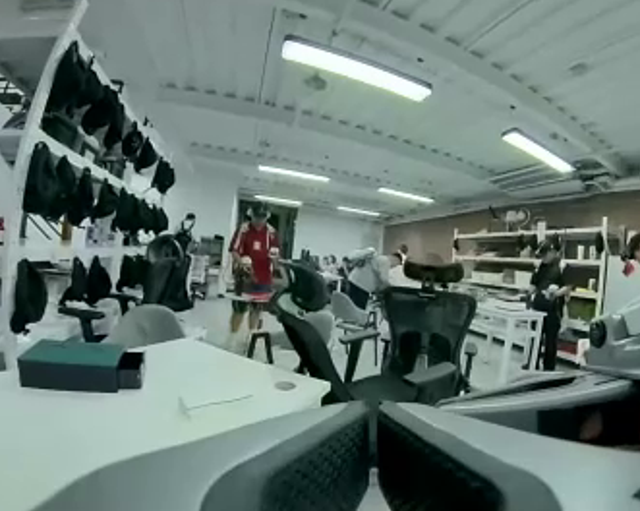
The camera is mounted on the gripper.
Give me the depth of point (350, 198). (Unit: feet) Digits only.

16

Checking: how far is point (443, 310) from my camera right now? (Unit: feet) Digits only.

5

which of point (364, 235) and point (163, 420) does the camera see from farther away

point (364, 235)

